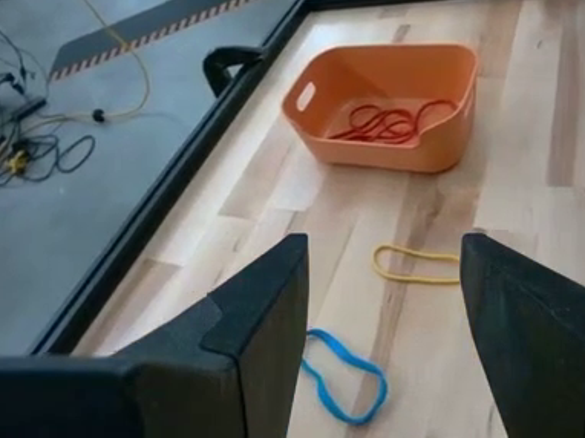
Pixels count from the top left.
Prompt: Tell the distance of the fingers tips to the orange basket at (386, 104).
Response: 0.367 metres

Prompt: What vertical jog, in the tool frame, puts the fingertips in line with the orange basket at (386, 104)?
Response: down by 0.049 metres

